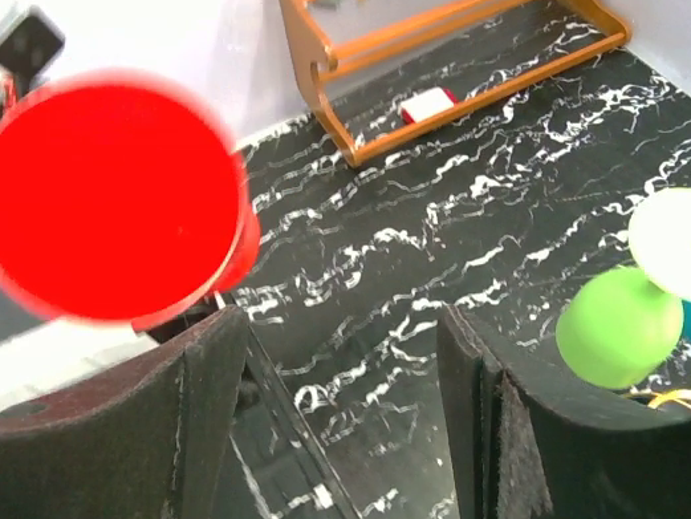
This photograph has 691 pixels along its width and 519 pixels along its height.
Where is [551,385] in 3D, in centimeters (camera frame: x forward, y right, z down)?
(8.5, 3.4, 2.1)

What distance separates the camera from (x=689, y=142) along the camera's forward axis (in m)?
0.692

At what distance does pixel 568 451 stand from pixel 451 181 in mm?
661

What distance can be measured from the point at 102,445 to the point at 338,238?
0.607 m

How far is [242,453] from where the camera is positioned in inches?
22.21

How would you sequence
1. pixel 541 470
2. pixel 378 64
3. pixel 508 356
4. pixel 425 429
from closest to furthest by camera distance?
pixel 541 470, pixel 508 356, pixel 425 429, pixel 378 64

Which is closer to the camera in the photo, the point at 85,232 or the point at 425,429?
the point at 85,232

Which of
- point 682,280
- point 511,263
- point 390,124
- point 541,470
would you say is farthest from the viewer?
point 390,124

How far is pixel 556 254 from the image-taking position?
63.3cm

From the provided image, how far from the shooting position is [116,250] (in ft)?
0.642

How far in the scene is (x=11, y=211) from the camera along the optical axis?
17.5cm

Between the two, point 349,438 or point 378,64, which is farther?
point 378,64

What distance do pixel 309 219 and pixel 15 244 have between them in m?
0.529

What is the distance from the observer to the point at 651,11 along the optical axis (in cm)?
74.3

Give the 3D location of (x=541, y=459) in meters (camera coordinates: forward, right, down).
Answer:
(0.076, 0.029, 0.030)

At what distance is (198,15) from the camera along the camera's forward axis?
64.5cm

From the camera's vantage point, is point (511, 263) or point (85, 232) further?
point (511, 263)

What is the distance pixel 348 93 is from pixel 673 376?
57.8 cm

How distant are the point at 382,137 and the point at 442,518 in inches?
18.53

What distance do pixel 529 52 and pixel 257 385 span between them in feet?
2.113

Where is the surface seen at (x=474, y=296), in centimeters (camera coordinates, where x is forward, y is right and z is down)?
(61.9, 15.4, 4.4)

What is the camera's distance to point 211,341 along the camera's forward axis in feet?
0.408

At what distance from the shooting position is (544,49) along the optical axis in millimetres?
802
